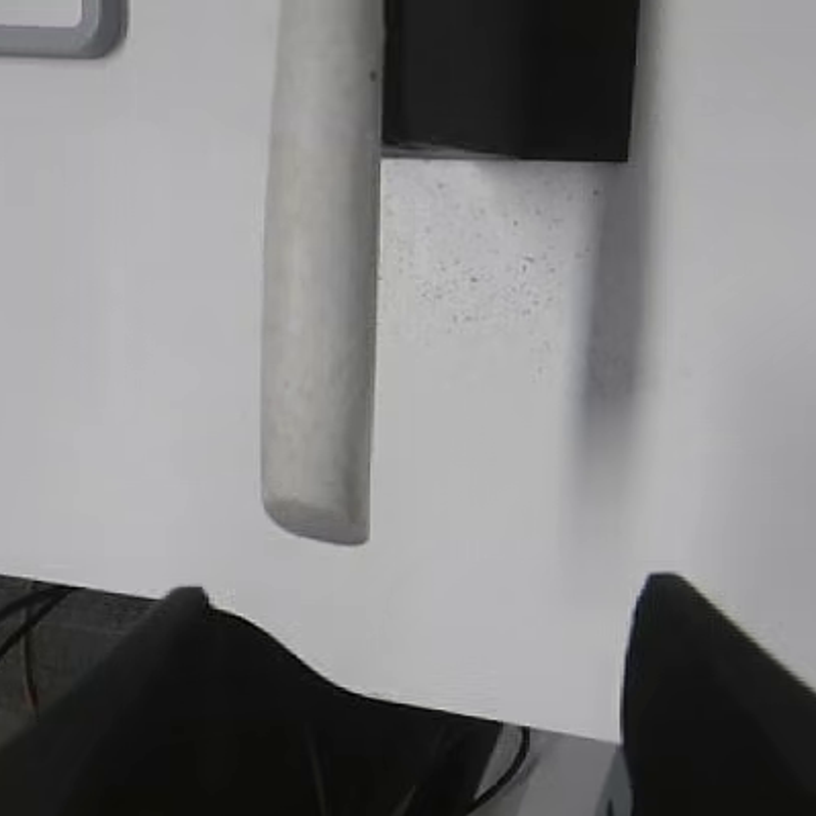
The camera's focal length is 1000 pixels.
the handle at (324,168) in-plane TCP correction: 1.5 centimeters to the left, 4.7 centimeters up
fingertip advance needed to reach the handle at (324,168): 7.3 centimeters
